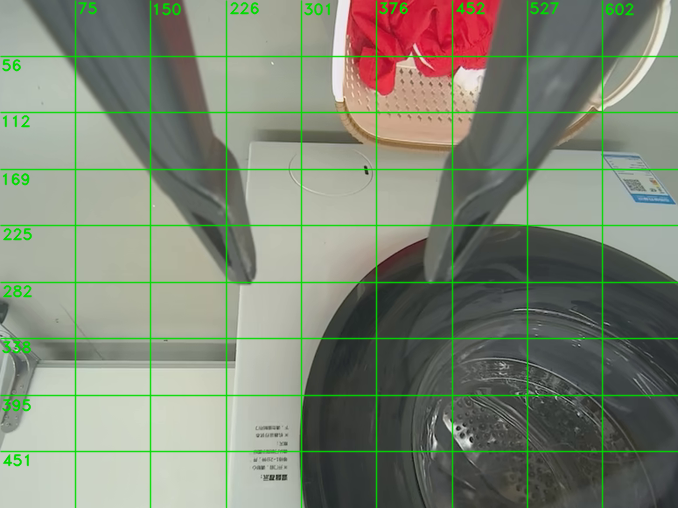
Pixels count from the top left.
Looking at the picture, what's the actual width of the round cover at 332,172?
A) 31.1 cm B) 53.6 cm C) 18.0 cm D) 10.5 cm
D) 10.5 cm

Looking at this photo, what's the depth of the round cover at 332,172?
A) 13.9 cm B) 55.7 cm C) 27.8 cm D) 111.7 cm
B) 55.7 cm

